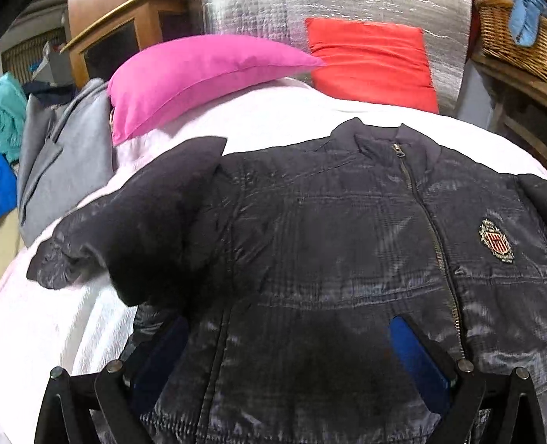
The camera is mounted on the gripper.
What's the depth of the surface at (341, 281) in this frame, in cm? Number only.
=> 16.6
The surface at (372, 408) is it farther from camera than the surface at (421, 373)?
=> yes
need distance the surface at (399, 230) to the surface at (372, 408)
In cm, please. Number only.
=> 14.5
I need the actual distance from the surface at (341, 281) to the surface at (384, 301), not the on-screen one. In cm, please. Number only.
=> 3.6
Less than 9 cm from the camera: is that where the surface at (91, 301) is?
=> no
How far from the surface at (421, 373) is the surface at (445, 244), in cm? Number only.
=> 14.0
